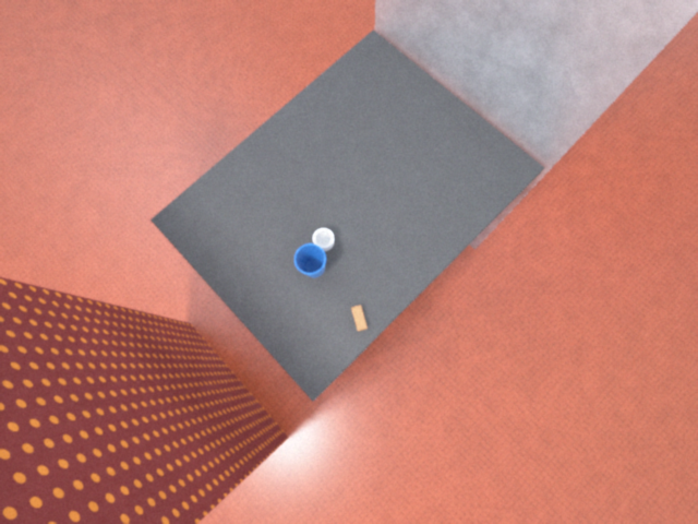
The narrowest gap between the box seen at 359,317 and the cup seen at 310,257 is 9.9 centimetres.
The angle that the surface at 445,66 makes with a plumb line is 0°.
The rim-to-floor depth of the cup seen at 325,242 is 2.9 centimetres.
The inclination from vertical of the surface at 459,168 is 90°.
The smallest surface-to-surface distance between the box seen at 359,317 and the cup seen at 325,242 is 14.1 centimetres.
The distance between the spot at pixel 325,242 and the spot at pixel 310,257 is 5.1 centimetres.
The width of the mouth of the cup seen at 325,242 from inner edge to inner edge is 3.7 centimetres.
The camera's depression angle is 76°.
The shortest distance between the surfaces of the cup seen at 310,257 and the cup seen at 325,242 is 1.3 centimetres.
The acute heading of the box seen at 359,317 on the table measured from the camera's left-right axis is 75°.
